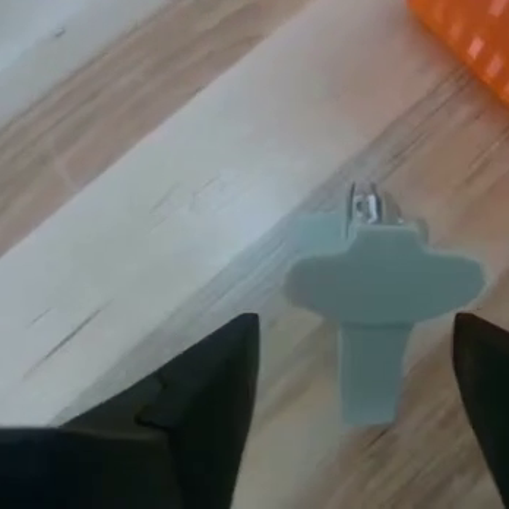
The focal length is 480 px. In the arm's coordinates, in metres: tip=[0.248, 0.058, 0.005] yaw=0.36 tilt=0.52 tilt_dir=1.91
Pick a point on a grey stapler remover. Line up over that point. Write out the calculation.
Grey stapler remover: at (381, 293)
Where the gripper would land: (360, 333)
Error right in the picture ≈ 0.003 m
Error up in the picture ≈ 0.008 m
Picture right, in the arm's axes = (cos(yaw), sin(yaw)) = (cos(0.36), sin(0.36)) = (0.936, 0.352)
Picture up, in the arm's axes = (-sin(yaw), cos(yaw)) = (-0.352, 0.936)
Move = error right * picture right + error up * picture up = 0.003 * (0.936, 0.352) + 0.008 * (-0.352, 0.936) = (0.000, 0.009) m
Goal = tip + move = (0.248, 0.058) + (0.000, 0.009) = (0.248, 0.067) m
Length of the move = sqrt(0.000^2 + 0.009^2) = 0.009 m
Lined up before moving (within 0.02 m)? 0.009 < 0.02, so yes
